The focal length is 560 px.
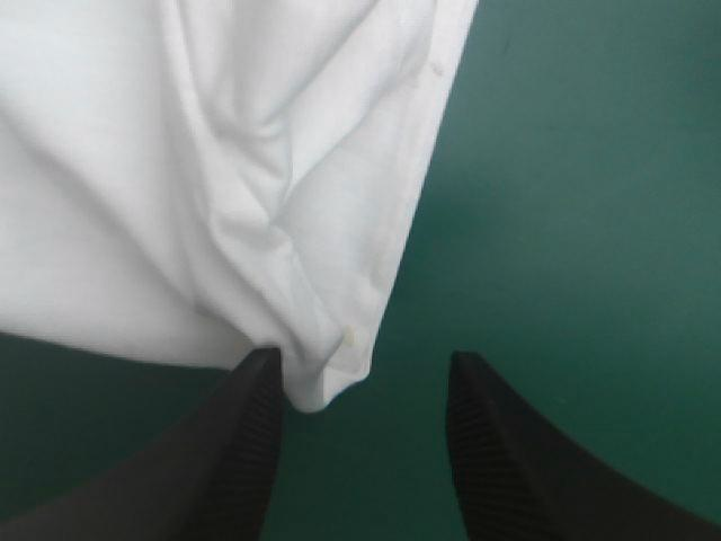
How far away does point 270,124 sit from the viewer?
0.118m

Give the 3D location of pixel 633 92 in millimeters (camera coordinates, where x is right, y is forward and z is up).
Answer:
(72, 147, 40)

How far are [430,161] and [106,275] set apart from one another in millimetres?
86

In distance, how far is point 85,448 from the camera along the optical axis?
0.518 feet

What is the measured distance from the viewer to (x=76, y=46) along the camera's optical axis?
0.126m

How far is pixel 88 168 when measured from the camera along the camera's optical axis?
0.417 ft

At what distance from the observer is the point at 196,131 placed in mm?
121

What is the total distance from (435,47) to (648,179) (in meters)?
0.069

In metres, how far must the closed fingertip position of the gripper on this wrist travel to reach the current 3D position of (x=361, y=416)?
0.045

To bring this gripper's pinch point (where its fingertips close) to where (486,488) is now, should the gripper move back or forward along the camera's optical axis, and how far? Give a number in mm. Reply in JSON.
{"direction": "back", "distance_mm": 30}

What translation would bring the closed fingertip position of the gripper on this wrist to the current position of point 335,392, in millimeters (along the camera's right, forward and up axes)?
(-8, 27, -8)

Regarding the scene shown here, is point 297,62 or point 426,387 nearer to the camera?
point 297,62

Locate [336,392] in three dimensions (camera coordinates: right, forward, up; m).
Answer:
(-0.006, 0.149, -0.040)

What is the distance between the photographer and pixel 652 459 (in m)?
0.177

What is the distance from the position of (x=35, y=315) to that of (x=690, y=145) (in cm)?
17.2

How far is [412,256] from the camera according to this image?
0.154 meters

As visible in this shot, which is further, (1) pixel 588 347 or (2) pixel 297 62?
(1) pixel 588 347

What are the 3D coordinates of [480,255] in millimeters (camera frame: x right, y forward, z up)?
(34, 156, -3)

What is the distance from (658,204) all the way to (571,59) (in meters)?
0.047

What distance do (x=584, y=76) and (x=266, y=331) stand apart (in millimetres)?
103

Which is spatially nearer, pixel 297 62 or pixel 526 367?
pixel 297 62

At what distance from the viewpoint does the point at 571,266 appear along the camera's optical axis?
158 millimetres

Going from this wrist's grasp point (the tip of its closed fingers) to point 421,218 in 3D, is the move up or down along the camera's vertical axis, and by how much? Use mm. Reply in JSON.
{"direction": "up", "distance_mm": 39}

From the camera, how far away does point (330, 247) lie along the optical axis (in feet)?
0.466

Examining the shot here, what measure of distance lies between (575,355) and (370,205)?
78mm
